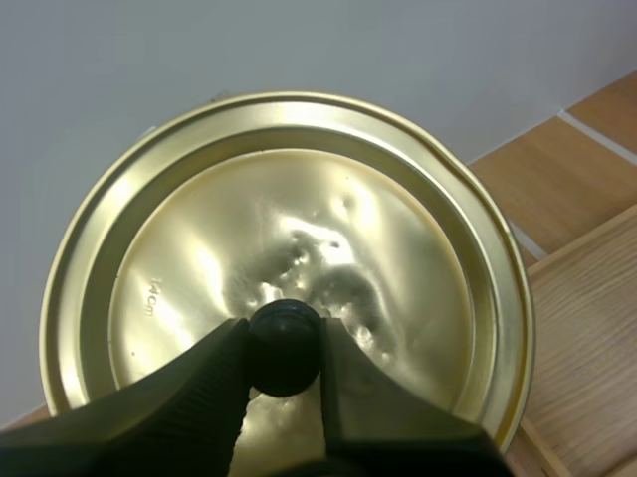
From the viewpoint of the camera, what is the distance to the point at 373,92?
1.075 feet

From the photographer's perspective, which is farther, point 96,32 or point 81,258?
point 96,32

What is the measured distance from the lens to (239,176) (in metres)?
0.151

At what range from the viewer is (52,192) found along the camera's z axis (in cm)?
25.4

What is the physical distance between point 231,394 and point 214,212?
0.234ft

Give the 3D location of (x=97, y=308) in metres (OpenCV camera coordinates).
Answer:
(-0.085, 0.026, 0.143)

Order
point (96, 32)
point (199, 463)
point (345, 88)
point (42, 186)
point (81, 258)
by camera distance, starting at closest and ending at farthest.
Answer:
1. point (199, 463)
2. point (81, 258)
3. point (96, 32)
4. point (42, 186)
5. point (345, 88)

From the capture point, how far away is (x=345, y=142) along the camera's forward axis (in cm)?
14.6

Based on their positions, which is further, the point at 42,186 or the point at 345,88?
the point at 345,88

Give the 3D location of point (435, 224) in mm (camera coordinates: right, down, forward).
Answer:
(42, -5, 149)

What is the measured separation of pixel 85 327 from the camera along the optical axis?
139mm

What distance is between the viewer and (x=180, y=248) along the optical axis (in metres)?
0.148

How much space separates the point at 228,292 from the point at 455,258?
8.7 cm

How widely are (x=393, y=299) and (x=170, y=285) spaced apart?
0.085 metres

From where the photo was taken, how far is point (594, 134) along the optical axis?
0.457m

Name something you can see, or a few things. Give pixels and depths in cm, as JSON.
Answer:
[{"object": "lid", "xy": [200, 249], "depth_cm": 14.8}]

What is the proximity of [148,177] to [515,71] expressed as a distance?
390mm

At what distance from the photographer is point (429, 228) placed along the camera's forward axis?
0.487 feet
